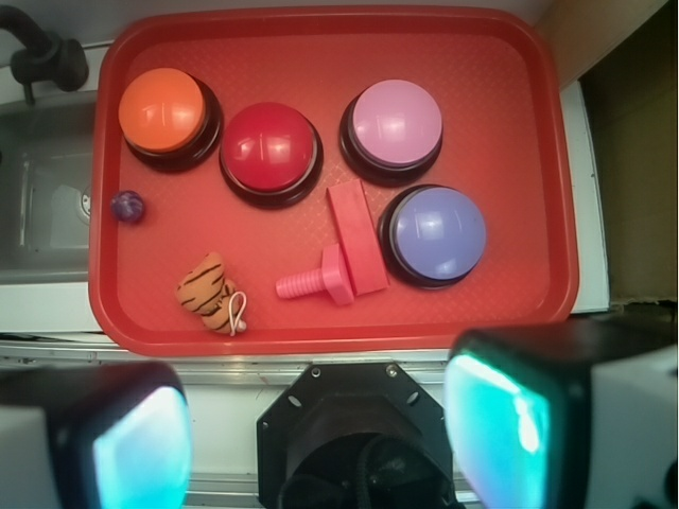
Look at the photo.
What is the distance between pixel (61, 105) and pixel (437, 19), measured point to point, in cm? 35.9 centimeters or so.
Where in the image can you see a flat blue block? I don't see a flat blue block.
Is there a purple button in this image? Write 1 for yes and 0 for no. 1
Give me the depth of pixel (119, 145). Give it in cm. It's 29.9 centimeters away.
